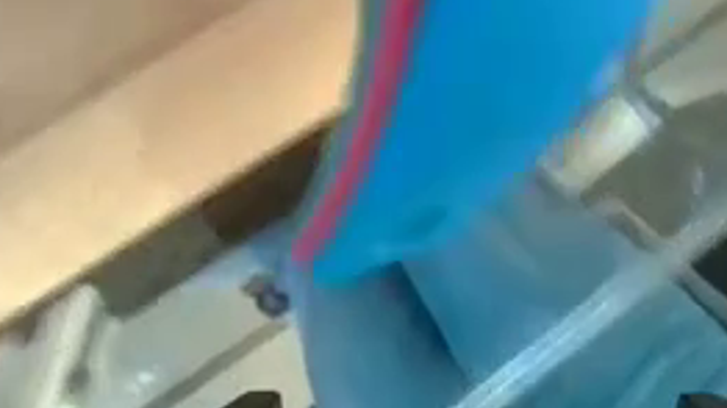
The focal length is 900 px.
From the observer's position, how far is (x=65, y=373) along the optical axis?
0.197 metres

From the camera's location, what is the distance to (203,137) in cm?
18.4

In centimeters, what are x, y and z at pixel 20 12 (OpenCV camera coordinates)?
(-5.2, -2.9, 14.2)

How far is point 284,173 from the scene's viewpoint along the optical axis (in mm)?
207

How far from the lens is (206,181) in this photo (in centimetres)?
19.2

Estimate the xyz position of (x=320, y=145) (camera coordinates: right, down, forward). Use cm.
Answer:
(-1.0, -1.3, 20.8)

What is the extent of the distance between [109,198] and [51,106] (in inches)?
1.08

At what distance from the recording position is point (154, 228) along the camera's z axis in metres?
0.192

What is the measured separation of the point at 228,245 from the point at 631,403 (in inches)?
22.02

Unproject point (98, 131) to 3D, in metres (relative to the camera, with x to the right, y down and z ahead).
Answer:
(-0.048, -0.013, 0.166)

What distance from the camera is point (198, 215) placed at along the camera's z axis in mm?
198

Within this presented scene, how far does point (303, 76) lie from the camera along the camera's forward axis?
0.621ft

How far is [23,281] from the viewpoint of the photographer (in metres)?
0.179

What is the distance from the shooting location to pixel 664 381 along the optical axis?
69.5 centimetres
